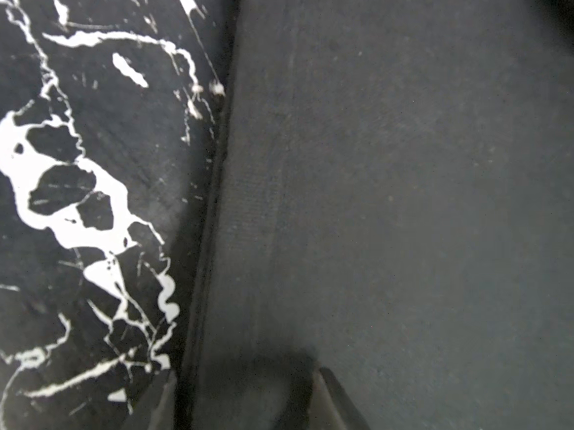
point 511,330 depth:
122mm
point 458,182 depth value:
110mm
point 214,45 distance from lens:
93mm
proximity winner point 364,128 vs point 532,316:
point 364,128
Euclidean distance point 255,346 to point 376,322:
38mm
distance camera to point 255,346:
97mm
